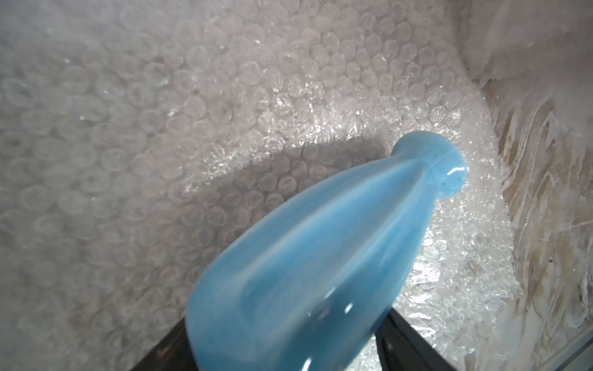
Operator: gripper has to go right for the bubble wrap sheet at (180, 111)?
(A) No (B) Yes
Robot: A
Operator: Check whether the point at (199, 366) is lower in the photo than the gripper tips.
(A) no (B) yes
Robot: B
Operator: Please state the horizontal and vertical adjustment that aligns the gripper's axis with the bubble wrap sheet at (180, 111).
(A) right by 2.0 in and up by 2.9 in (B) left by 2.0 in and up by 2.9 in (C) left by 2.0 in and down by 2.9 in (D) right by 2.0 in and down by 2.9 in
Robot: B
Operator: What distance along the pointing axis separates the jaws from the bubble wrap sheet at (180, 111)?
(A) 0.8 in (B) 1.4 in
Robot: B
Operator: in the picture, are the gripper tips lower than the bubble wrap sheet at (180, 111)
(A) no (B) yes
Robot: B
